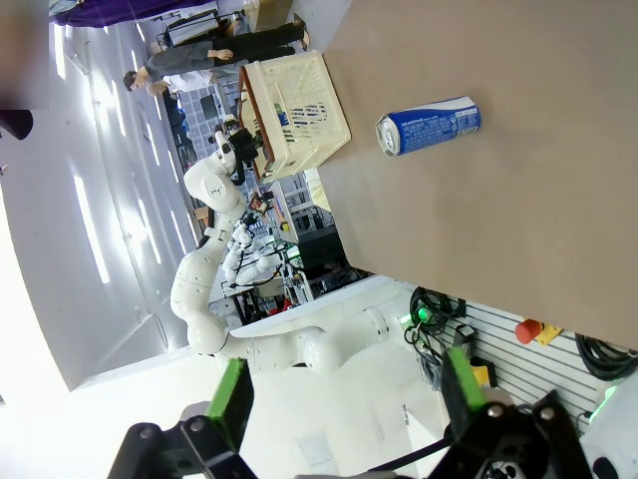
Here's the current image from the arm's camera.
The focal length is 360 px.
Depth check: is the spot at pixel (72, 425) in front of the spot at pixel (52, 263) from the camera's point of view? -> Yes
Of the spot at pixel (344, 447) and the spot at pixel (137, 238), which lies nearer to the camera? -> The spot at pixel (344, 447)
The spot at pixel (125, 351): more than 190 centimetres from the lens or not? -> Yes
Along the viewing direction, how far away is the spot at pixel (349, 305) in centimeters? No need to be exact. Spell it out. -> One hundred ninety-eight centimetres
